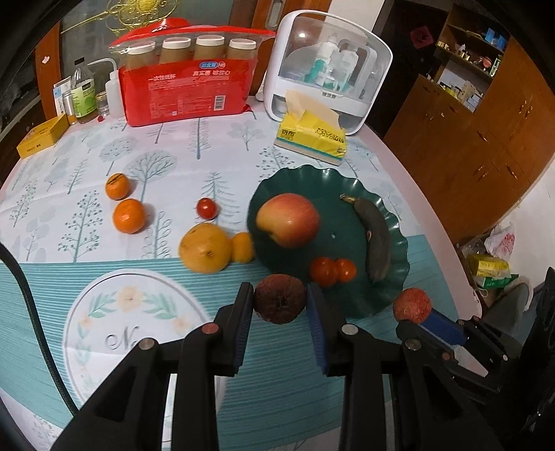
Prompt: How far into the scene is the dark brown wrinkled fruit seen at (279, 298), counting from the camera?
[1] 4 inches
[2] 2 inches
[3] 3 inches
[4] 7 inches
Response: [1]

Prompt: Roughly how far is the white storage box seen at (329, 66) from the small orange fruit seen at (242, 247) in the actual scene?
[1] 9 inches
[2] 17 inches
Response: [2]

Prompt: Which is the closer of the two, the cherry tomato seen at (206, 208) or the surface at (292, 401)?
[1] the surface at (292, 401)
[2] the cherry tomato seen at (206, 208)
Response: [1]

